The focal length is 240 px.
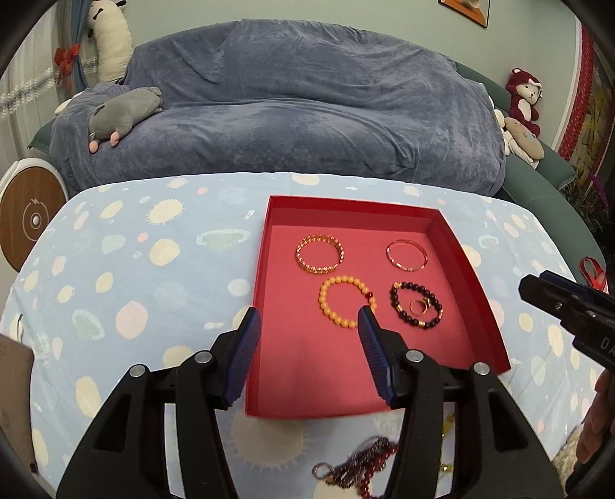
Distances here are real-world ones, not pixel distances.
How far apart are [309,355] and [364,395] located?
0.064 metres

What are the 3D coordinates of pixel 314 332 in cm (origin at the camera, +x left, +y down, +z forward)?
(-0.7, 8.1, 22.0)

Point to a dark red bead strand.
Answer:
(366, 481)

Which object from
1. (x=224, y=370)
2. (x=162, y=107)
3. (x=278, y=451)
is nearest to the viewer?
(x=224, y=370)

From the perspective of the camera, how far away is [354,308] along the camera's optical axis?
242mm

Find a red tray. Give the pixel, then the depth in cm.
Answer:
(346, 364), 19.9 cm

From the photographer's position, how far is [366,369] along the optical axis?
0.197 m

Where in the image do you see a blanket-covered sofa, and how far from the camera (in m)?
(307, 114), 0.805 m

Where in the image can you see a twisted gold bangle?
(318,238)

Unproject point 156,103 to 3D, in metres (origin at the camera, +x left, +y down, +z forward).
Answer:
(0.757, -0.732, 0.835)

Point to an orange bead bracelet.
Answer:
(323,299)

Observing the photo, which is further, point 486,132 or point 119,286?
point 486,132

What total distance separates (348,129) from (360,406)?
844 mm

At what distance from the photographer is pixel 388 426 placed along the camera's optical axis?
15.8 centimetres

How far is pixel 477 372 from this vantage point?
0.059 metres

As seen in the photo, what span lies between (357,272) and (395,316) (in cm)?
7.0

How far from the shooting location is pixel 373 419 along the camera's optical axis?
16.4cm

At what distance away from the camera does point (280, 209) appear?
0.298 m

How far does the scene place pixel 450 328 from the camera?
227mm

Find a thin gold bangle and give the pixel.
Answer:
[404, 267]

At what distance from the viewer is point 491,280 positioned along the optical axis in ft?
0.928

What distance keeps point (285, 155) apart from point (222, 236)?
0.558 metres

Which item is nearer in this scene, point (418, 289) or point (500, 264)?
point (418, 289)
